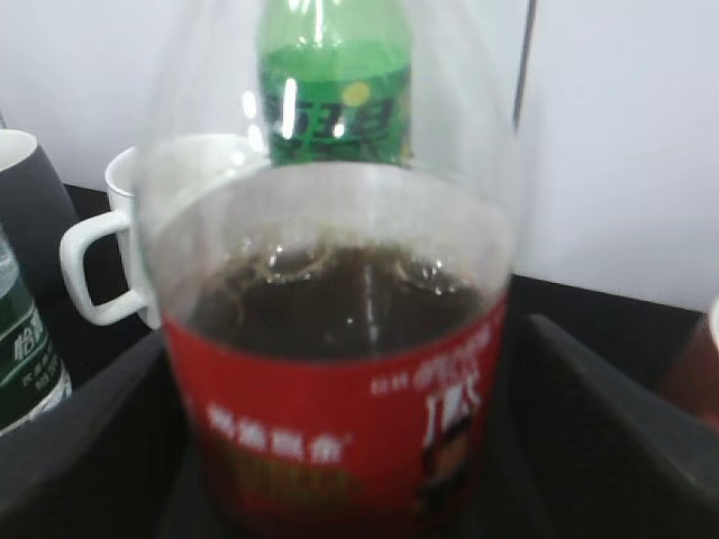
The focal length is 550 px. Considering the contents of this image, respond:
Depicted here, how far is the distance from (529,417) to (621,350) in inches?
6.40

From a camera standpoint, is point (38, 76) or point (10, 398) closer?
point (10, 398)

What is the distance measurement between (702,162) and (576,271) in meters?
0.079

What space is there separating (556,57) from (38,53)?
1.195 feet

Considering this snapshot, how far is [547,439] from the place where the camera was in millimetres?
98

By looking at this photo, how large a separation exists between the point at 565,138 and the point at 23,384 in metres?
0.260

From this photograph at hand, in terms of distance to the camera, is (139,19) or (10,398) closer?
(10,398)

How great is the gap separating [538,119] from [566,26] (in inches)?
1.73

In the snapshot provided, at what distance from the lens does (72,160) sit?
0.454m

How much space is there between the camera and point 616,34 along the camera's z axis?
0.784 ft

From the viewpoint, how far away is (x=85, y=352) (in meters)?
0.259

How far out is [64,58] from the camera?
1.313ft

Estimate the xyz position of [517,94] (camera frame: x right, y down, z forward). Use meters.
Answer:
(0.075, -0.075, 0.268)

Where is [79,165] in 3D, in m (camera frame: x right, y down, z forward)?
(-0.231, -0.068, 0.455)

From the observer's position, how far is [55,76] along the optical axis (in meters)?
0.414

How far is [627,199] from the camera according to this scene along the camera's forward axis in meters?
0.275

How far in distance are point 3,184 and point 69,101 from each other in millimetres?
159

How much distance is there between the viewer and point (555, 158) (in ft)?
0.912

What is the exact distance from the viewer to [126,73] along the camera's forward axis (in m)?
0.384

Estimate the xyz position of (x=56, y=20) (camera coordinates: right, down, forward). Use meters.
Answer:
(-0.210, -0.157, 0.382)

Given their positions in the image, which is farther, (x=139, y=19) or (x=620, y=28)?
(x=139, y=19)
